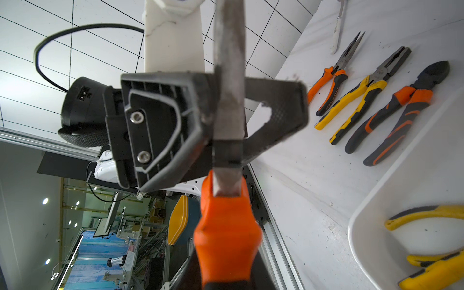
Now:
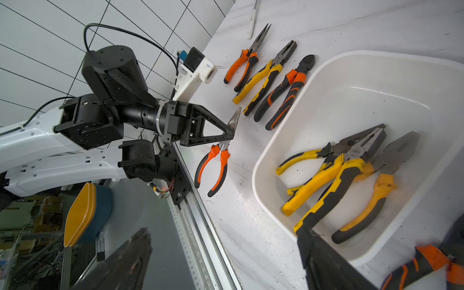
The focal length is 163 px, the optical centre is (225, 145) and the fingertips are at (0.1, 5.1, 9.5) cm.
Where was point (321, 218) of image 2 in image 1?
out of view
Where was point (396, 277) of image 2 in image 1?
out of view
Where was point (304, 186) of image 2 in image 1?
[443, 262]
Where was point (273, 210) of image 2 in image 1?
[384, 282]
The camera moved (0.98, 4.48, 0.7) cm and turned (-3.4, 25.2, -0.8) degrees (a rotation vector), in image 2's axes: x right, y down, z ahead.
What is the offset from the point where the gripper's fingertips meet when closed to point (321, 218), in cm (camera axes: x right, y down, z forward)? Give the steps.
In image 1: out of view, so can't triangulate
Estimated depth ≈ 20.5 cm
Right of the camera ≈ 12.2 cm
Down from the camera ≈ 8.6 cm
Offset = (right, down, depth) − fingertips = (12.2, 8.6, 20.5) − (0.1, 5.1, 9.5) = (12.1, 3.5, 11.0) cm
Is that point where the fingertips would close? no
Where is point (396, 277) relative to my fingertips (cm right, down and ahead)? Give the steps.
In image 1: out of view, so can't triangulate
Estimated depth ≈ 18.2 cm
Right of the camera ≈ 19.2 cm
Down from the camera ≈ 13.8 cm
Offset = (right, down, depth) − fingertips = (19.2, 13.8, 18.2) − (0.1, 5.1, 9.5) = (19.1, 8.7, 8.7) cm
Is that point where the fingertips would close? no
